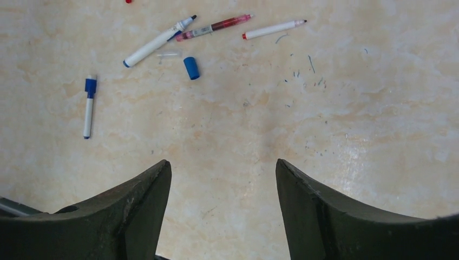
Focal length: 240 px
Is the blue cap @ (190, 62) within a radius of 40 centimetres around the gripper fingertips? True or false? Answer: true
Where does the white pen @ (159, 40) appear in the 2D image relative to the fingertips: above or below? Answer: above
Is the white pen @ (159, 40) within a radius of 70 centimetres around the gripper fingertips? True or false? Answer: true
